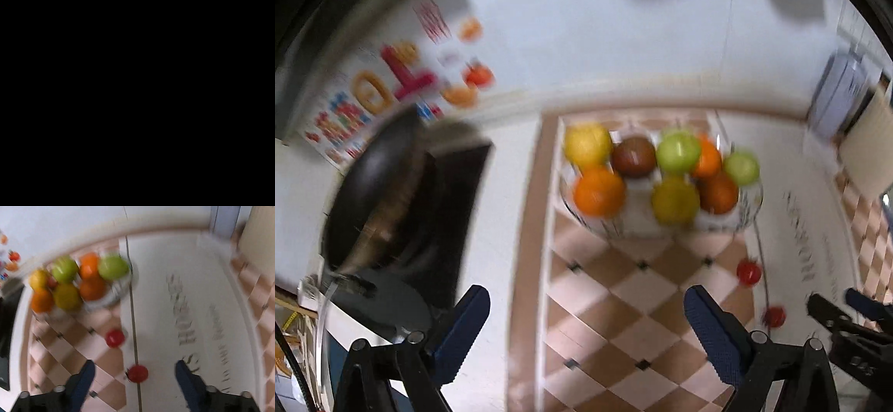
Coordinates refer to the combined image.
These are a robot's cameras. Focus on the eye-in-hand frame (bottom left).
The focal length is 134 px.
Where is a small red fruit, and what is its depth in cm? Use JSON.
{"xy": [138, 373], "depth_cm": 18.8}
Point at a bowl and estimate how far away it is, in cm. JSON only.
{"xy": [118, 290], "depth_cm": 24.7}
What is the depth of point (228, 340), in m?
0.19
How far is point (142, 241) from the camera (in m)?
0.31
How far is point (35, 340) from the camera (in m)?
0.28
